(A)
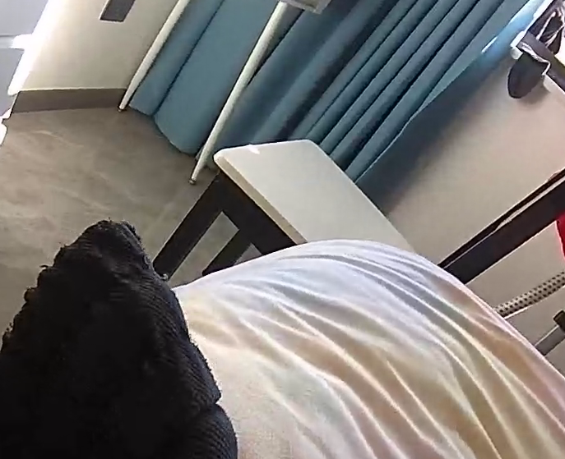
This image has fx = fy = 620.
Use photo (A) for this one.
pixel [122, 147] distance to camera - 1.80 metres
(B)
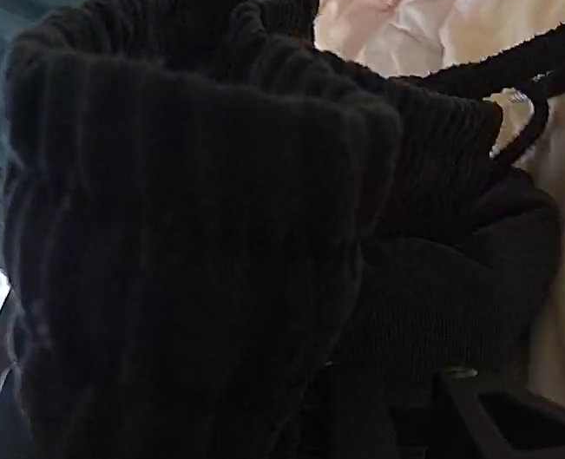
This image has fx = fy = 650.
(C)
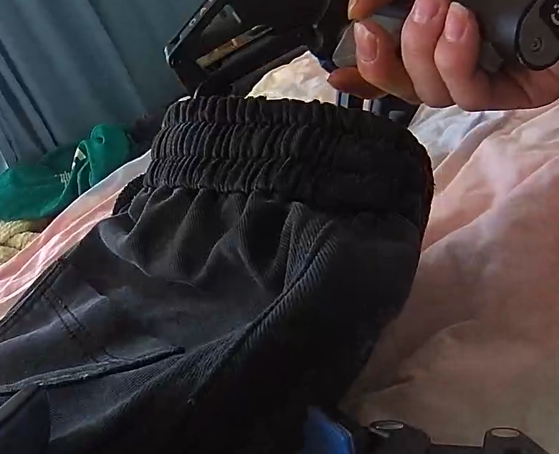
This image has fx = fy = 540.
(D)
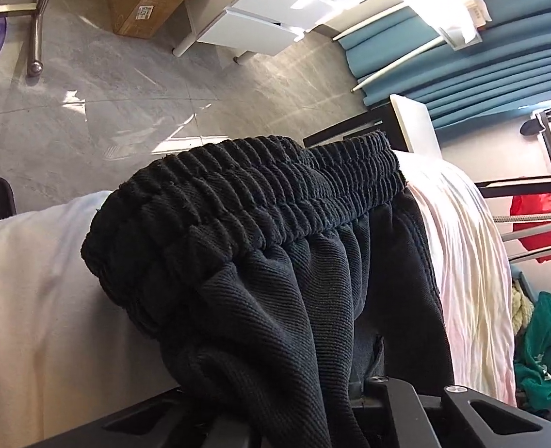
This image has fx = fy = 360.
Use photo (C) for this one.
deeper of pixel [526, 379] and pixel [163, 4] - pixel [163, 4]
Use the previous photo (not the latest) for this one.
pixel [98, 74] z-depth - 1.91 metres
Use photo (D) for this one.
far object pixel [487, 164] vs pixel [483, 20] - pixel [487, 164]
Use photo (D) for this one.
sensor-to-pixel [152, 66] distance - 1.07 metres
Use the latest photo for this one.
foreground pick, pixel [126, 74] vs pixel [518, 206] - pixel [126, 74]
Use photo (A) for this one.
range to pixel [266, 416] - 0.31 metres
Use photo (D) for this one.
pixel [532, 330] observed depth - 1.44 metres
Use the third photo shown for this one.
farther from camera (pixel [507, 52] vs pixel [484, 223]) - pixel [484, 223]
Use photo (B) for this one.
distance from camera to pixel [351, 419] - 0.08 metres
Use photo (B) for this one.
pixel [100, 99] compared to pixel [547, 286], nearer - pixel [100, 99]
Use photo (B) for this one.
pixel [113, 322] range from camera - 0.07 metres
